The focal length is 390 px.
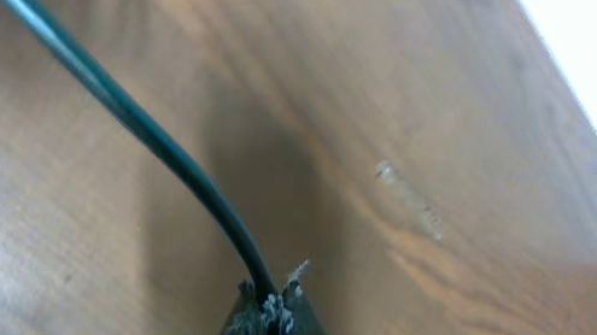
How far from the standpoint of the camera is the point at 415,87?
31.9 cm

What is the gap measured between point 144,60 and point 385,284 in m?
0.207

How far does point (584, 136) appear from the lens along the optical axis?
49.7 cm

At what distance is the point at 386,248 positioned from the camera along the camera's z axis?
0.276 metres

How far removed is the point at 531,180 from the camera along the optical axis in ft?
1.337

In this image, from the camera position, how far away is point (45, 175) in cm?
16.1

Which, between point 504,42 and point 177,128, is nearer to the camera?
point 177,128

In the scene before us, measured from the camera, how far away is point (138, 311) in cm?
17.5

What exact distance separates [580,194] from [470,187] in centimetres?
21.4

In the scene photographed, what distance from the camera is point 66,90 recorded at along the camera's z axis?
0.171 metres

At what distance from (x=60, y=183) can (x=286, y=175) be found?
0.121 metres

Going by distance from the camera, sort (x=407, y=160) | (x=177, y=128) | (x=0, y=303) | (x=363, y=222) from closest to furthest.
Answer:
(x=0, y=303) → (x=177, y=128) → (x=363, y=222) → (x=407, y=160)

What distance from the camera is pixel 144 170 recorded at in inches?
7.34

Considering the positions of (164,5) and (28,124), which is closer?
(28,124)

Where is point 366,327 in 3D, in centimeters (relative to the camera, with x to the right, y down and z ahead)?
(4.3, 10.4, 25.6)

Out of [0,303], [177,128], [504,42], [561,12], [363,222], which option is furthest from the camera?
[561,12]

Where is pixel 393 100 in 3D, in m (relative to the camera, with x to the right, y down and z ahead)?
(0.071, -0.050, 0.302)

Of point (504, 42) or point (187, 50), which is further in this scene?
point (504, 42)

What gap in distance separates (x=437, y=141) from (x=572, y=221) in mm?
236

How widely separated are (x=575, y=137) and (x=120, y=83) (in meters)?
0.506

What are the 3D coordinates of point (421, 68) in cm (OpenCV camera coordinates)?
(9.8, -8.0, 32.7)

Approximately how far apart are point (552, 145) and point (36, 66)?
48.1 cm

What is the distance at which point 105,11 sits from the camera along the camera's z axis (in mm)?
186
